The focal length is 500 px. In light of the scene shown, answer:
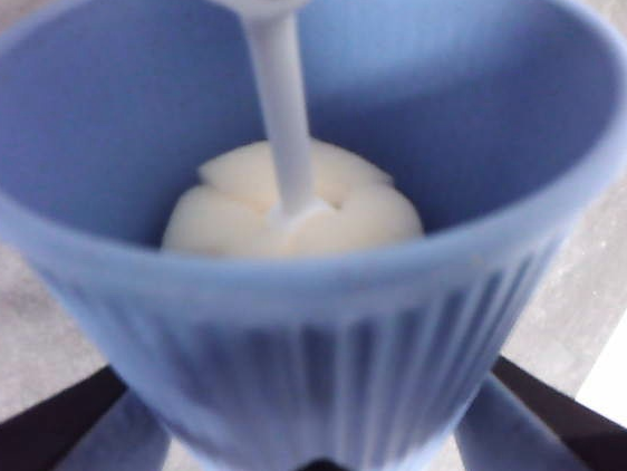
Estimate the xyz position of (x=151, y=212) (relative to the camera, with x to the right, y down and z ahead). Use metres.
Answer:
(-0.035, -0.005, 0.108)

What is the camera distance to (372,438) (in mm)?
78

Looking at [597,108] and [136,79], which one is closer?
[597,108]

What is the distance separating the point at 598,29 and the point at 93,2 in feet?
0.27

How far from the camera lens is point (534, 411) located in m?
0.08

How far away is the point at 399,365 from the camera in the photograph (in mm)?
62

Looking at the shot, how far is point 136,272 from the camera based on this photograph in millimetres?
52

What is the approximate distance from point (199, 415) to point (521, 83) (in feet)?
0.25

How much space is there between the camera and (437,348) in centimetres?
6.2

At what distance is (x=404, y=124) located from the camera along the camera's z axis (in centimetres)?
11.3

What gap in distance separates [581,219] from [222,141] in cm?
38.8

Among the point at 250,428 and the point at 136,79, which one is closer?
the point at 250,428

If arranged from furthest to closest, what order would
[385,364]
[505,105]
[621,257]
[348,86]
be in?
[621,257]
[348,86]
[505,105]
[385,364]

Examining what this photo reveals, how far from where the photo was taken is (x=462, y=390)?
3.01 inches

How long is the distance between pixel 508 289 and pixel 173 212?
0.238 feet

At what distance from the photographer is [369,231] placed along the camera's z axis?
9.5 cm

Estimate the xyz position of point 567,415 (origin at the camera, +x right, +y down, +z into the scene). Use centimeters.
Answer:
(3.8, 2.7, 7.5)

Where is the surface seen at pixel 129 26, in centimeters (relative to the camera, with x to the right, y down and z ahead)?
(-3.4, -3.8, 9.3)

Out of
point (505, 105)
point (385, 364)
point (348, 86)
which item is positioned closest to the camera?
point (385, 364)

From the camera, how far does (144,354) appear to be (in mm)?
62

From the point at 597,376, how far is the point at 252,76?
0.73 metres

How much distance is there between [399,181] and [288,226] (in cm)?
3.9
